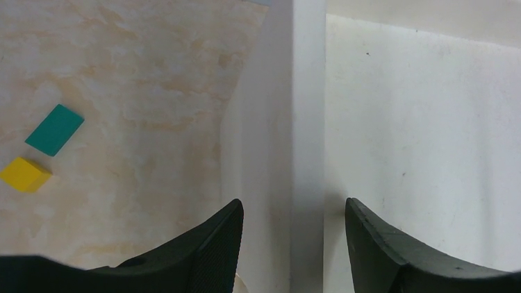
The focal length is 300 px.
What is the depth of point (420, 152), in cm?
17.2
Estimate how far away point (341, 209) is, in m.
0.154
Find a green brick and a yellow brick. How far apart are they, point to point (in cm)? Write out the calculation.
Green brick: pixel (58, 126), depth ~ 31.0 cm
Yellow brick: pixel (23, 173), depth ~ 28.4 cm
Offset across the image ~ 5.0 cm
Depth offset = 31.0 - 28.4 = 2.6 cm
Total distance = sqrt(offset across the image**2 + depth offset**2) = sqrt(5.0**2 + 2.6**2) = 5.6 cm
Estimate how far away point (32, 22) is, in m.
0.321
